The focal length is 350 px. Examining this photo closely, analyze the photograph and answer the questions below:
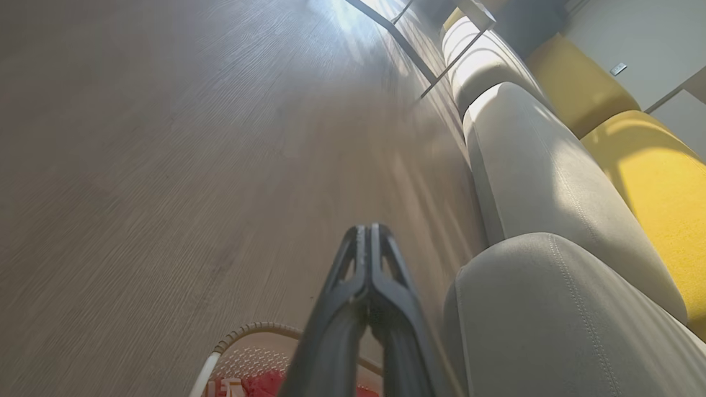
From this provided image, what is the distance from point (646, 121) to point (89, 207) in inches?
85.96

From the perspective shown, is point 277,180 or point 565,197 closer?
point 277,180

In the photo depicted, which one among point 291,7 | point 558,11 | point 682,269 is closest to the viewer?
point 682,269

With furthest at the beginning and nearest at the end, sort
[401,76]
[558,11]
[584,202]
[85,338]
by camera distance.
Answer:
1. [558,11]
2. [401,76]
3. [584,202]
4. [85,338]

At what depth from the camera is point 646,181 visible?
137.4 cm

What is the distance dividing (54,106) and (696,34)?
3305 millimetres

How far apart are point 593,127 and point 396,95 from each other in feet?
3.97

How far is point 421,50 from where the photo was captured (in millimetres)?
2404

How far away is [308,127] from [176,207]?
1.578ft

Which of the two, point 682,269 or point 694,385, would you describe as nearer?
point 694,385

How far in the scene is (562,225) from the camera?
0.94m

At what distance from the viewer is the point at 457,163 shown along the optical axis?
4.973 ft

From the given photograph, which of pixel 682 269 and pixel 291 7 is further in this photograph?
pixel 291 7

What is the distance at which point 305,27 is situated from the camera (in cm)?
145.8

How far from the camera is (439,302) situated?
872 millimetres

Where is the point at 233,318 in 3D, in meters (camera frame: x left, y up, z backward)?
(0.185, -0.185, -0.561)

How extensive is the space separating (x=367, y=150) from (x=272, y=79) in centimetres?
35.8

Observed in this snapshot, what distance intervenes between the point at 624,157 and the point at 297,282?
1640mm

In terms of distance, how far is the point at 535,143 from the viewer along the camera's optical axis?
1227 mm

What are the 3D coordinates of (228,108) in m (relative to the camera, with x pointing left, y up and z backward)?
(0.303, 0.220, -0.871)

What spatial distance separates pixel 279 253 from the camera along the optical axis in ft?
2.27

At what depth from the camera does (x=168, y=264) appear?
1.827ft

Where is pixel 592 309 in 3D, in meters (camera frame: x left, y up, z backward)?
(-0.381, -0.178, -0.535)
